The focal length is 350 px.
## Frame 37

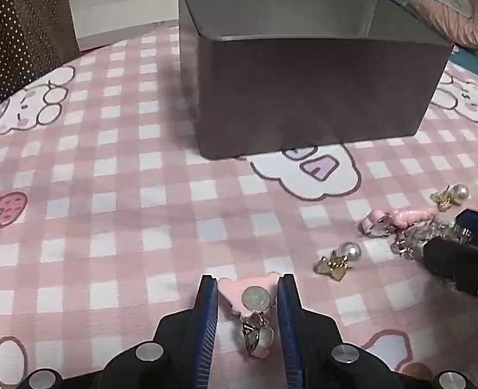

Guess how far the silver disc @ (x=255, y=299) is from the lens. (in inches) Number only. 5.2
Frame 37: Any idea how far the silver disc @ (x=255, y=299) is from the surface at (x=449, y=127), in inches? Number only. 7.7
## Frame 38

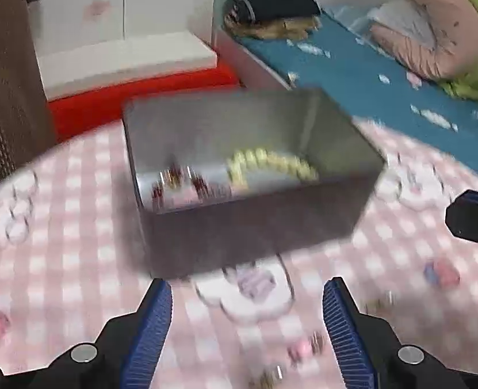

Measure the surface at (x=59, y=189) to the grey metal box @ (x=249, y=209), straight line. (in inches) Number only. 6.4
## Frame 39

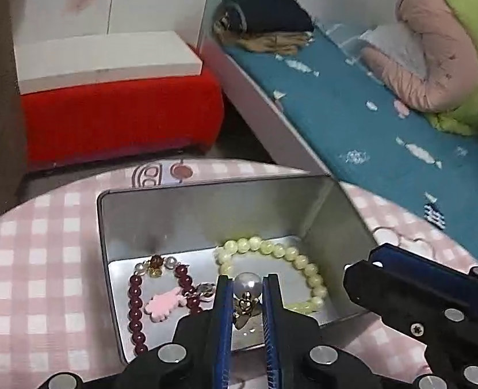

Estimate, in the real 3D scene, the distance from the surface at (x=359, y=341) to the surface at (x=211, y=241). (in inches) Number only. 4.8
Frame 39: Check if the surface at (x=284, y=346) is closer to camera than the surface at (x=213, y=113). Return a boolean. true
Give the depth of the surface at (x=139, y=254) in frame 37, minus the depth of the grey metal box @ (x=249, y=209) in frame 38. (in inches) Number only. -1.3
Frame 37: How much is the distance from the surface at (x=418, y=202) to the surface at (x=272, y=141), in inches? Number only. 3.4
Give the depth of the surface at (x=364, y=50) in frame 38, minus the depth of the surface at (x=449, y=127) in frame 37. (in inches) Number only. 43.0
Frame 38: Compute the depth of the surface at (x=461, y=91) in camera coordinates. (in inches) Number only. 44.8
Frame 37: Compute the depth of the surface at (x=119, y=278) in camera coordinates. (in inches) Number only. 5.5
